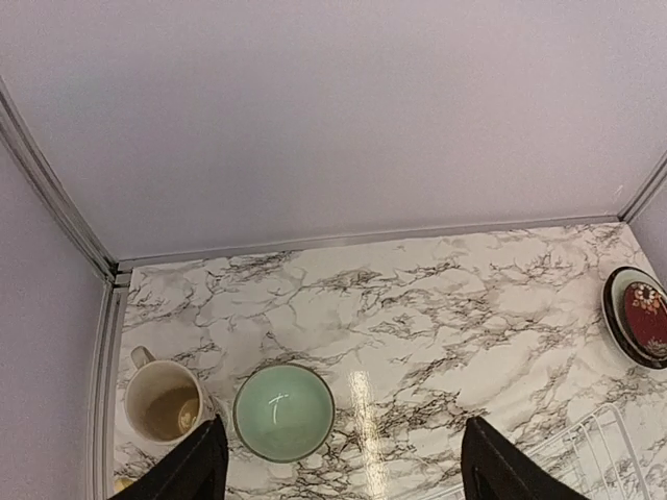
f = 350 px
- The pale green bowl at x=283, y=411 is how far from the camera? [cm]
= 42.9
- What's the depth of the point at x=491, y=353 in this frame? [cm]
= 49.6
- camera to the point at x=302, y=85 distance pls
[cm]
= 38.3
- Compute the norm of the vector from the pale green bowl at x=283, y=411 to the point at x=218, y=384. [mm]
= 105
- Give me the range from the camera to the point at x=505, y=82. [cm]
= 40.2
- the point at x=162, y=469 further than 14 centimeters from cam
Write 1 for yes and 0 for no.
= 0
